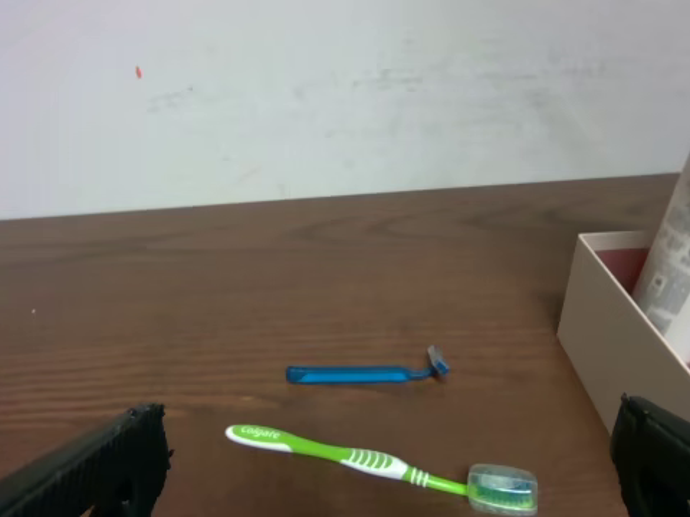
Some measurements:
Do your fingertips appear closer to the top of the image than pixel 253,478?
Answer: yes
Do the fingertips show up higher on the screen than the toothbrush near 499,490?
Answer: yes
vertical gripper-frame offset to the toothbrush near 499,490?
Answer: down 146 millimetres
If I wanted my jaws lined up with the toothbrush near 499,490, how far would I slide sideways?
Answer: right 64 millimetres
